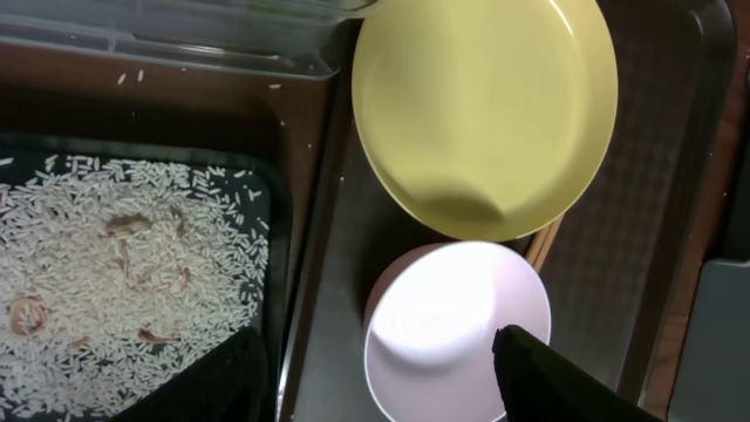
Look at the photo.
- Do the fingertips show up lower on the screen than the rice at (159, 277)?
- yes
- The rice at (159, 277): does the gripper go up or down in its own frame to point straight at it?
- down
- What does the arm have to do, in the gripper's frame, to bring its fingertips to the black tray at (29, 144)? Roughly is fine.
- left 17 cm, then up 2 cm, then forward 11 cm
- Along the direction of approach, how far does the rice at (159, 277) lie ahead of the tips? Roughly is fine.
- about 10 cm
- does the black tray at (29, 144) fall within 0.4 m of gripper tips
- yes
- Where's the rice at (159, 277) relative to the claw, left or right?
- left
